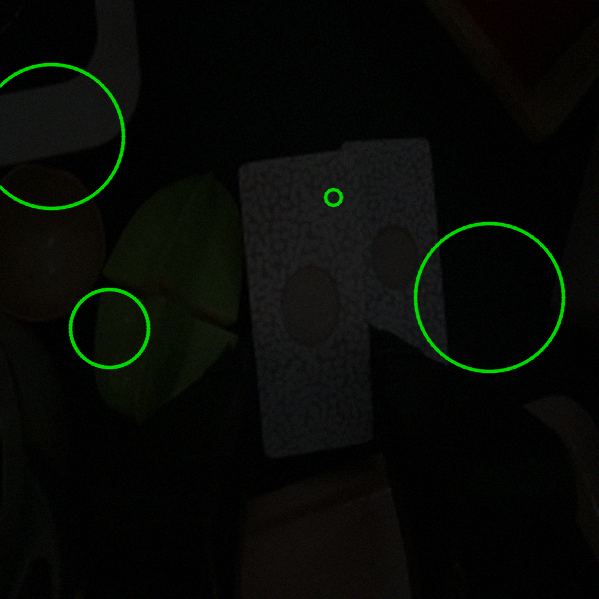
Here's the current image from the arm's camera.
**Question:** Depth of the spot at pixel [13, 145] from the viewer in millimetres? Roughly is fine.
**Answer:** About 134mm.

